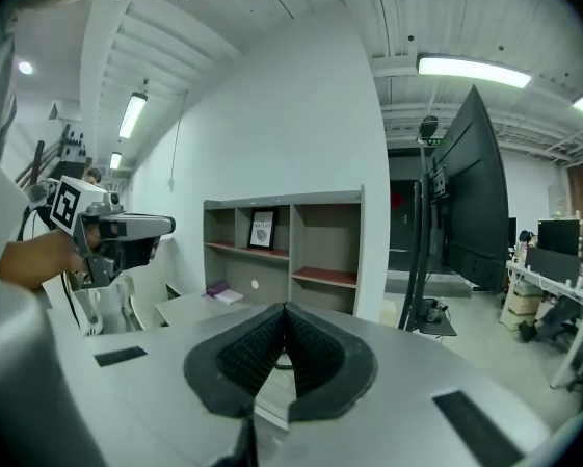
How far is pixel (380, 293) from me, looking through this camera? 56.7 centimeters
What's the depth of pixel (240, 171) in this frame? 88.4 centimeters
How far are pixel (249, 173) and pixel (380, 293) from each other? 88.5 centimeters
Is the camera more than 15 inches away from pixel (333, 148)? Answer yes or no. yes
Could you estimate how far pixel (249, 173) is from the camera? 84.8 centimeters
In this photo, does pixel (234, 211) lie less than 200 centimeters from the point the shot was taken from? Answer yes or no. yes
